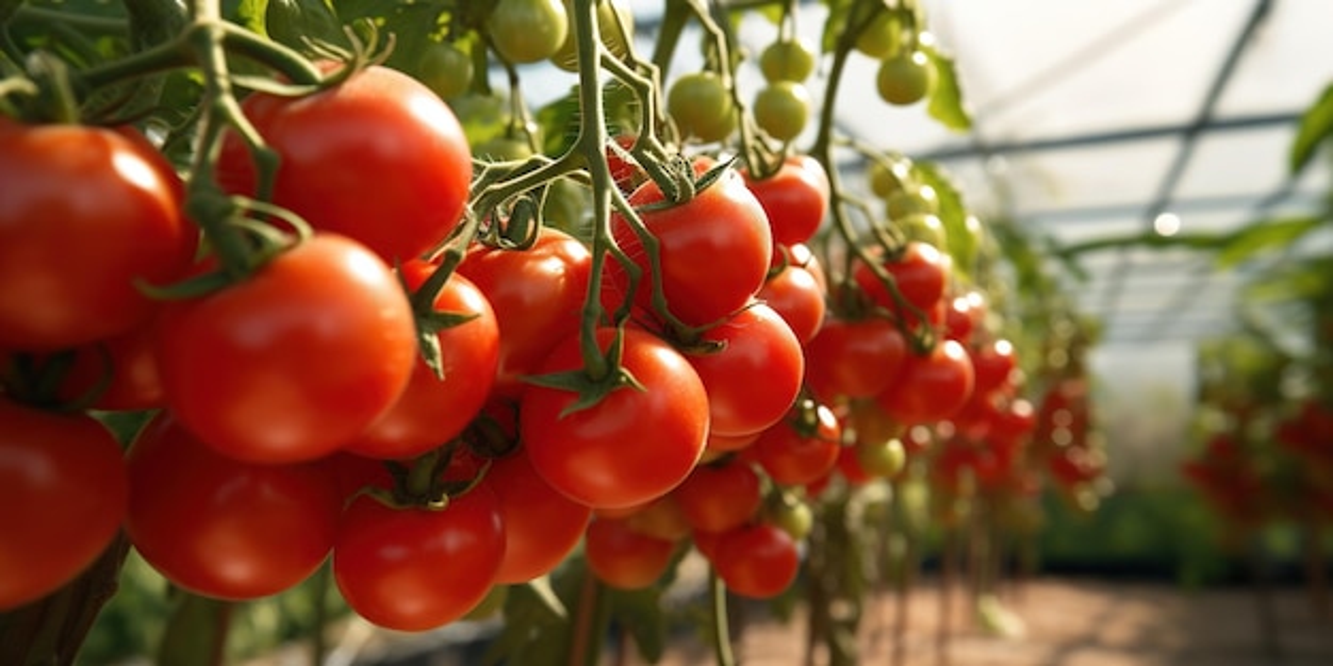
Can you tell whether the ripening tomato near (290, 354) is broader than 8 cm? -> no
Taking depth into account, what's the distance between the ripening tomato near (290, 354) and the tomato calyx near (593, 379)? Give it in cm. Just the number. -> 11.2
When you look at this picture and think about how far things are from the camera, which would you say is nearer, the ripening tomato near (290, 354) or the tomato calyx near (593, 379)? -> ripening tomato
